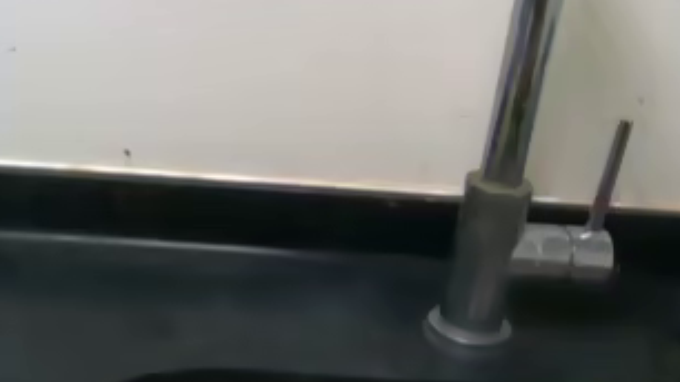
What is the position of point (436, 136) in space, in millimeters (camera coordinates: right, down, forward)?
(63, -35, 490)

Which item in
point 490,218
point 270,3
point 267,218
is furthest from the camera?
point 267,218

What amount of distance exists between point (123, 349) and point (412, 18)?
26.1 centimetres

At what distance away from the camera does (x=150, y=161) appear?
0.48 meters

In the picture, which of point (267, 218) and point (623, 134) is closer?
point (623, 134)

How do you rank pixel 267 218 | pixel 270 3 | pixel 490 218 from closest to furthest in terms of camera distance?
pixel 490 218
pixel 270 3
pixel 267 218

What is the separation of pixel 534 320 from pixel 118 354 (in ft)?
0.82

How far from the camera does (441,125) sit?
1.600 ft

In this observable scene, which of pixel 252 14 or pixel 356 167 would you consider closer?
pixel 252 14

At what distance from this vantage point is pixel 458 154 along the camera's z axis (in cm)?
49.6

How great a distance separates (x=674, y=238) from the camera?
0.52 meters

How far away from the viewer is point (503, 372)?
399 millimetres

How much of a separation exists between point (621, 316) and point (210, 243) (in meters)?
0.27

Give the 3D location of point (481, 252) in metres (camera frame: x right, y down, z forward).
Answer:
(0.077, 0.034, 0.403)

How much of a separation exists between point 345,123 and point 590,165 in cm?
17.1

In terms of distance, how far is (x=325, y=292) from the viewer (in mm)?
454

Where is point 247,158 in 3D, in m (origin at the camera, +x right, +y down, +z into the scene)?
(-0.062, -0.021, 0.487)

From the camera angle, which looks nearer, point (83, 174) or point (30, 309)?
point (30, 309)

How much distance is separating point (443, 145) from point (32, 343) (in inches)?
11.16

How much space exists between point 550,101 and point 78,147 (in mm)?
311

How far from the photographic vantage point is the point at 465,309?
1.378 ft

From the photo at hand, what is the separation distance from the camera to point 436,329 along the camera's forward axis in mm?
424

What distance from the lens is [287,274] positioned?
469 mm
